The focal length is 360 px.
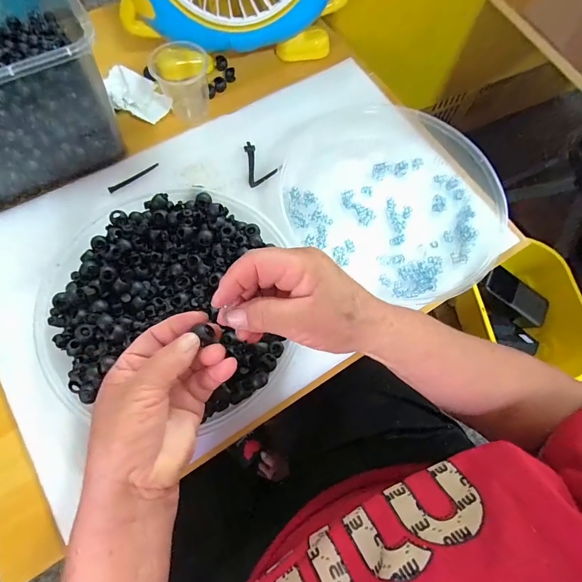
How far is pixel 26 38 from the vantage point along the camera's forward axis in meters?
0.478

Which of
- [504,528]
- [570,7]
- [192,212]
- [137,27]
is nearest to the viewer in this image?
[504,528]

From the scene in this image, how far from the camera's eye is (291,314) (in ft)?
0.726

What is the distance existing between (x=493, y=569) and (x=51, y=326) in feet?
1.161

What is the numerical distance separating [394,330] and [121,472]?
0.186 metres

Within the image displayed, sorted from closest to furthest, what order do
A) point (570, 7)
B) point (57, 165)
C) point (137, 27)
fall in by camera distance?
1. point (57, 165)
2. point (137, 27)
3. point (570, 7)

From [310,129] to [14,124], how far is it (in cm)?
32.9

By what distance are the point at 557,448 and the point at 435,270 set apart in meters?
0.186

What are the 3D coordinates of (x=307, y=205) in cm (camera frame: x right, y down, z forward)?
(1.9, -9.6, 39.9)

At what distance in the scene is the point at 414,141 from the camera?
1.462 ft

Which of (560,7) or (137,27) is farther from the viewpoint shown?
(560,7)

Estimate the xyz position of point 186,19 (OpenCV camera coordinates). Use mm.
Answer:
(-123, -321, 421)

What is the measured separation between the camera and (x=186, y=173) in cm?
41.4

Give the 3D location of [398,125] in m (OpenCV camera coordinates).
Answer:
(0.134, -0.207, 0.444)

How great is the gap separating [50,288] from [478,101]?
1.330 metres

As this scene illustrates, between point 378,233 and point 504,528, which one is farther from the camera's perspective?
point 378,233

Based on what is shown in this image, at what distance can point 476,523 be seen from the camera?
0.192 meters

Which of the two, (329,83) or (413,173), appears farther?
(329,83)

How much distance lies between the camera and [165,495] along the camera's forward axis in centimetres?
22.2

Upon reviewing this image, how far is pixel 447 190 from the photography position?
0.425m

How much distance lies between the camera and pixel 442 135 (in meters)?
0.432

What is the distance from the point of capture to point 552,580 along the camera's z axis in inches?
6.32

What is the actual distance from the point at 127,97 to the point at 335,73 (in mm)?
282
